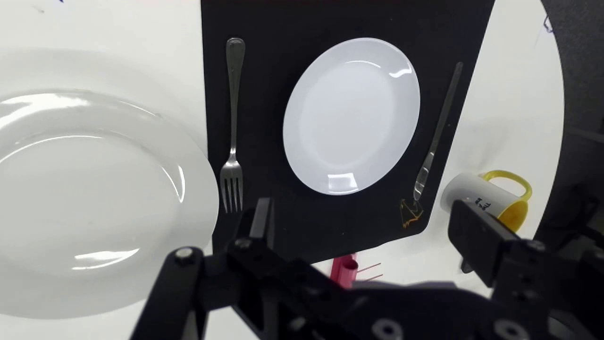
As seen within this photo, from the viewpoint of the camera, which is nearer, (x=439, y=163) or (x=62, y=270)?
(x=62, y=270)

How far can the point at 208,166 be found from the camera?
0.327m

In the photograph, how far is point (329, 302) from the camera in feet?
0.269

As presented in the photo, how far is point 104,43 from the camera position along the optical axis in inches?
10.57

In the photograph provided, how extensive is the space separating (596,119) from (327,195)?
8.632ft

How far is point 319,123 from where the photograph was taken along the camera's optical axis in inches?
14.90

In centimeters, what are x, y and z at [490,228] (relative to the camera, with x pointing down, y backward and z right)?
(2.3, -12.6, 7.5)

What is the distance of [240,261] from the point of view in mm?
105

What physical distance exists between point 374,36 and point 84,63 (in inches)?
11.41

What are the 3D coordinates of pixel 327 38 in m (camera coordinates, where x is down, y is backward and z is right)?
(-0.139, -0.344, 0.032)

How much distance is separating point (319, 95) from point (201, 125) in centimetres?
13.3

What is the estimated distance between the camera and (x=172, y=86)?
11.94 inches

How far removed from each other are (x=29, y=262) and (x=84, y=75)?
188mm

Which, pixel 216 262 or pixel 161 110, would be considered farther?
pixel 161 110

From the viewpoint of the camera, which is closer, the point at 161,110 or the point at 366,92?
the point at 161,110

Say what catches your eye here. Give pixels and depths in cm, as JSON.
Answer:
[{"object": "large plate", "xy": [94, 180], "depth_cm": 30.3}, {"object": "yellow mug", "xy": [467, 188], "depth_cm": 52.2}, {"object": "mat", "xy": [261, 94], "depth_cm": 33.9}, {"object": "fork", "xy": [233, 118], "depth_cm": 33.2}, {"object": "small plate", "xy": [351, 114], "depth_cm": 39.3}, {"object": "knife", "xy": [440, 128], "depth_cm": 47.5}]

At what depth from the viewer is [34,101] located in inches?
9.92

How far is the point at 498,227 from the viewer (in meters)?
0.126
